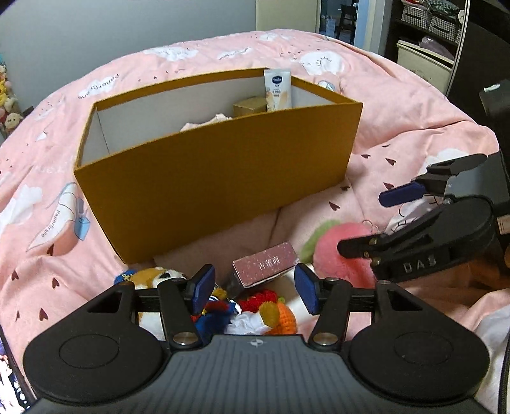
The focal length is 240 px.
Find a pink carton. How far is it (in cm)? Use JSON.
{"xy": [266, 264], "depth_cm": 19.2}
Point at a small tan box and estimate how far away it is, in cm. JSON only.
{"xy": [249, 106], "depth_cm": 34.9}
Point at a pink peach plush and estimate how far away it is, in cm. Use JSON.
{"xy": [327, 254], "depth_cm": 21.5}
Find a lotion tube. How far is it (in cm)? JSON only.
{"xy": [278, 89], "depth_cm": 32.6}
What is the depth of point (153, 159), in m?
0.16
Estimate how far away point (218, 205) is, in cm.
22.3
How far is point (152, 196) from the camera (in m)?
0.18
